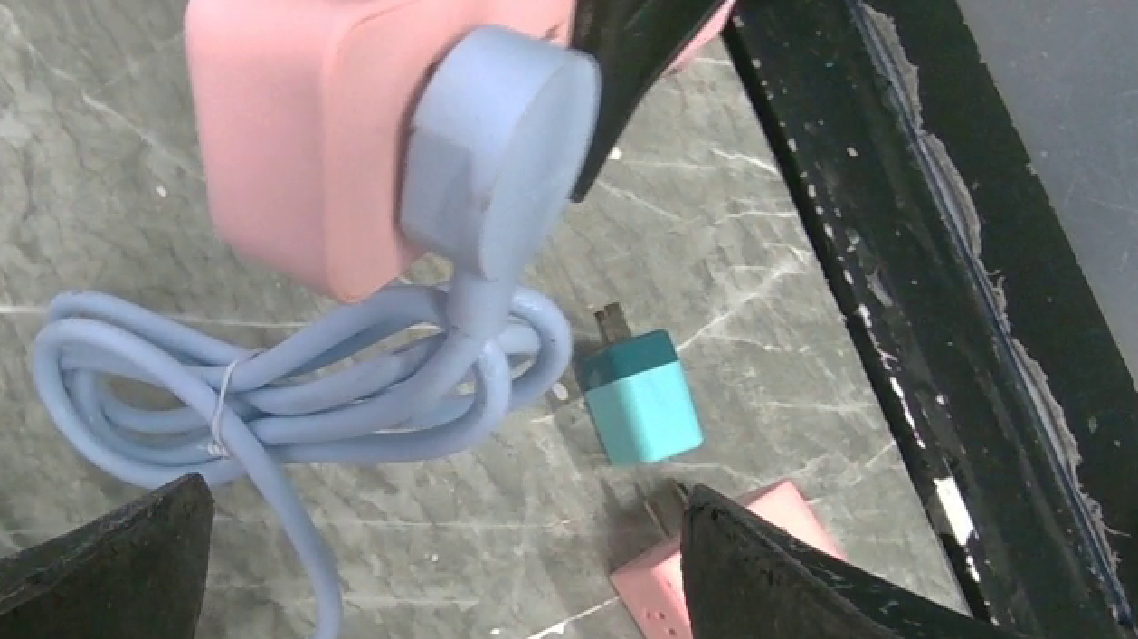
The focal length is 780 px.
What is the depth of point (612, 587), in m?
0.308
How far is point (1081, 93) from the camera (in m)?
0.378
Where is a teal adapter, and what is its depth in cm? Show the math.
Location: (632, 382)
Edge pixels: (587, 400), (681, 366)
Span in pixels = sqrt((681 - 587)^2 + (400 - 366)^2) = 100 px
Physical span: about 3.8 cm
Distance = focal length * physical span / span in pixels = 780 * 3.8 / 100 = 29.6 cm
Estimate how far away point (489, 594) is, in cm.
29.9
